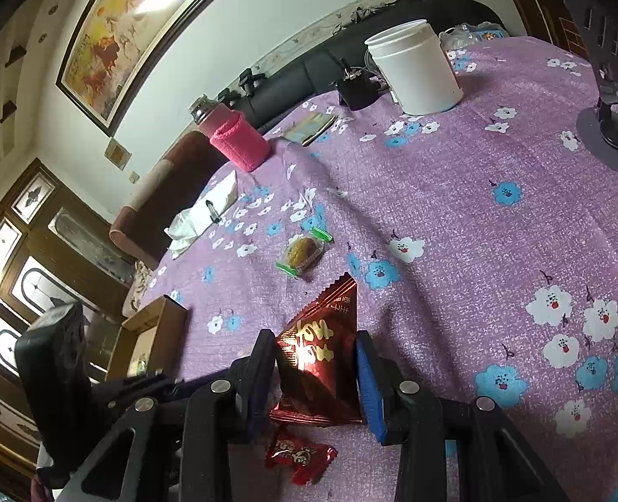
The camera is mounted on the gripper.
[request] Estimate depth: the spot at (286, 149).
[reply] Looks like 39 centimetres.
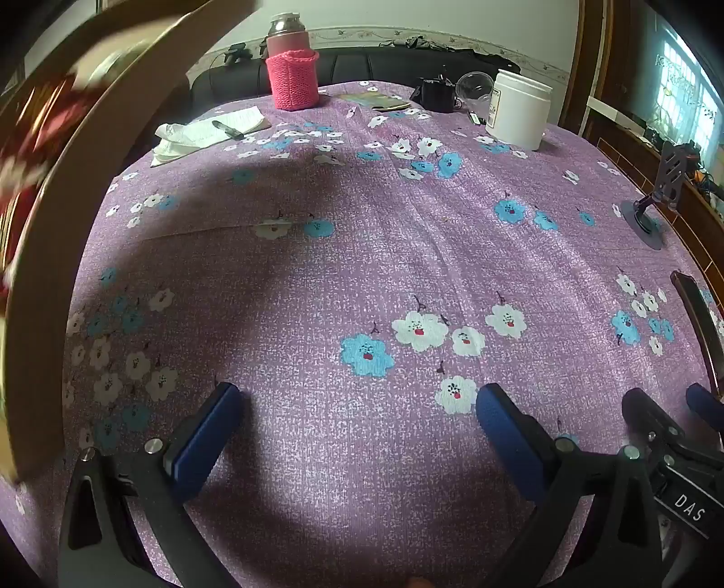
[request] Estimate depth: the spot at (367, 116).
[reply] Looks like 29 centimetres.
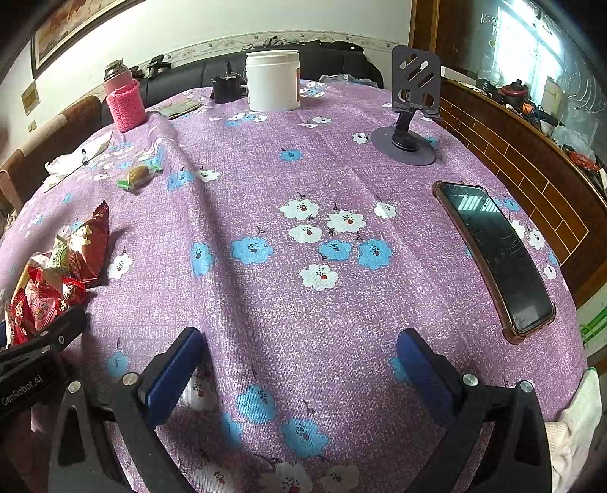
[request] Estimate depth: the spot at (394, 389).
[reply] Looks like 9 centimetres.
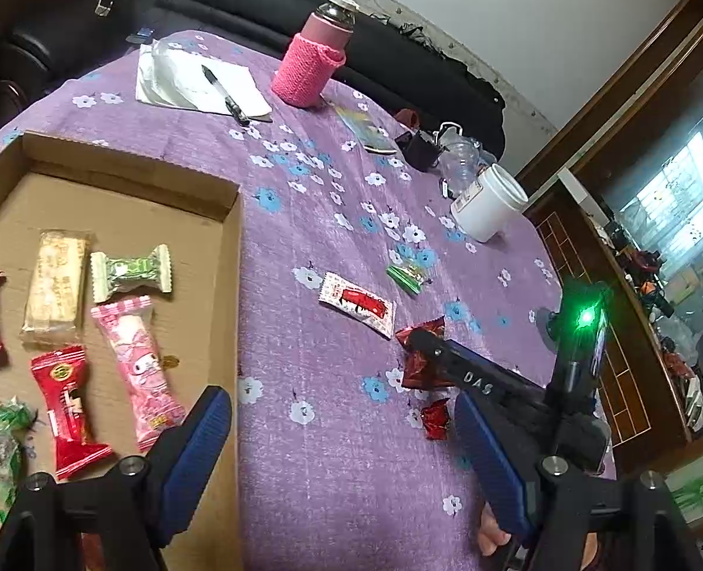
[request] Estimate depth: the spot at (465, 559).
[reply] Looks like 21 centimetres.
